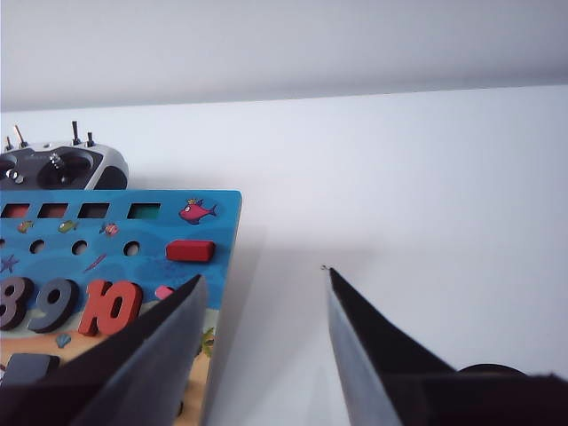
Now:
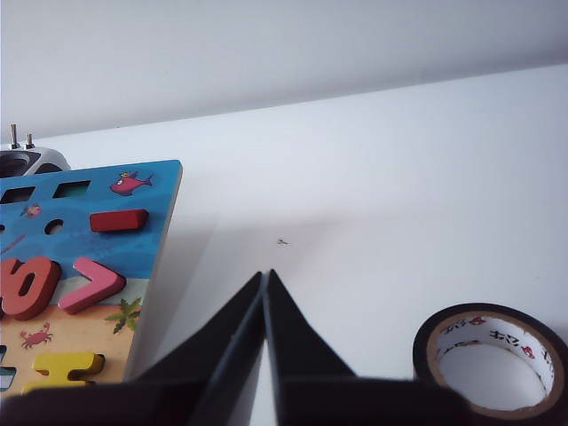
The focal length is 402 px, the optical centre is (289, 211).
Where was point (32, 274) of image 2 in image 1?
[120, 298]
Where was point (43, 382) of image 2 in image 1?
hidden
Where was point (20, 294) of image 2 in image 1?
[112, 316]
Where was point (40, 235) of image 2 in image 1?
[119, 256]
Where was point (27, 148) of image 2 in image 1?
[89, 146]
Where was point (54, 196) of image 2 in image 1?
[128, 216]
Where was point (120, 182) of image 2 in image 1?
[187, 209]
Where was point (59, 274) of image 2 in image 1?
[141, 298]
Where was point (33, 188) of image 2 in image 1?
[107, 205]
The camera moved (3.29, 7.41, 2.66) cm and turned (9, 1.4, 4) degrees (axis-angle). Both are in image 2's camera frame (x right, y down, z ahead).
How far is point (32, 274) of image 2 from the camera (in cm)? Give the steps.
Same point in image 1: (120, 298)
Lens distortion: small
Corrected for the turn = (120, 298) rotated by (-9, -1.4, -4) degrees = (108, 381)
Parallax in y = 381 − 274 = 107 px
Pixels from centre = 381 − 211 = 170 px
Depth = (focal length × move down − pixels from centre × move ahead) / parallax = (402 × 7.41 − 170 × 2.66) / 107 = (2978.82 − 452.2) / 107 = 2526.62 / 107 = 23.6 cm
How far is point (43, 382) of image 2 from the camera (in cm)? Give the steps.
Same point in image 1: hidden, so can't triangulate
Estimated depth ≈ 19.8 cm
